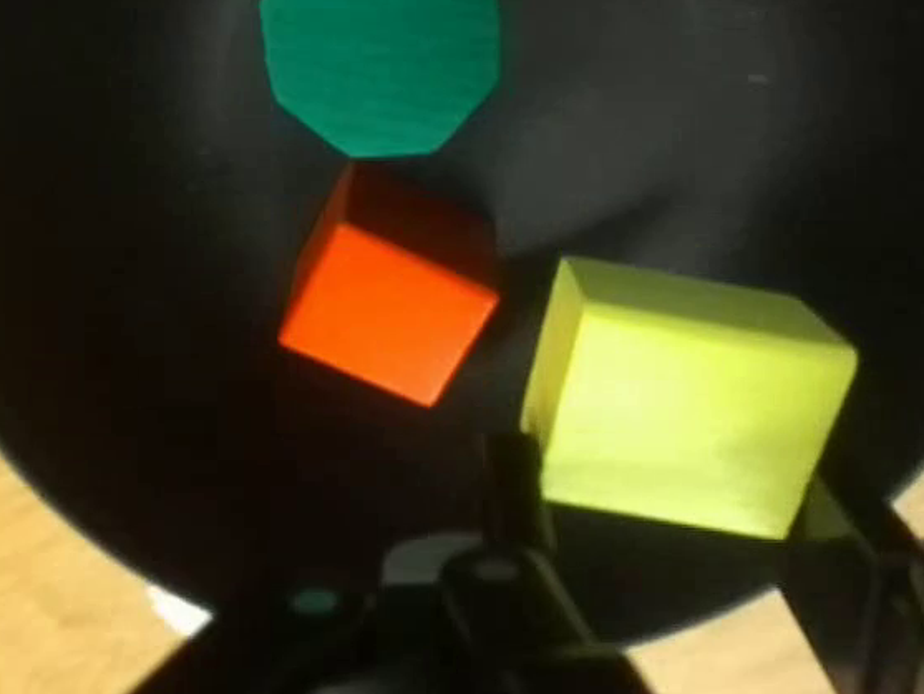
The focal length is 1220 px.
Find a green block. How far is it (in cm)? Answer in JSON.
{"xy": [380, 45], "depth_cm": 18.9}
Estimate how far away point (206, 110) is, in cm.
23.2
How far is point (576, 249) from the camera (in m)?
0.249
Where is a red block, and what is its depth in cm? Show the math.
Location: (390, 316)
Edge pixels: (354, 379), (441, 200)
Size in the image = sqrt((441 - 354)**2 + (379 - 200)**2) = 199 px
Actual size ~ 3.9 cm
Distance = focal length * actual size / size in the image = 1220 * 3.9 / 199 = 23.9 cm
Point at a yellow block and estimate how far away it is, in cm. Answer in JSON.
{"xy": [679, 409], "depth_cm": 15.3}
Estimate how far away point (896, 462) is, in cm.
19.7
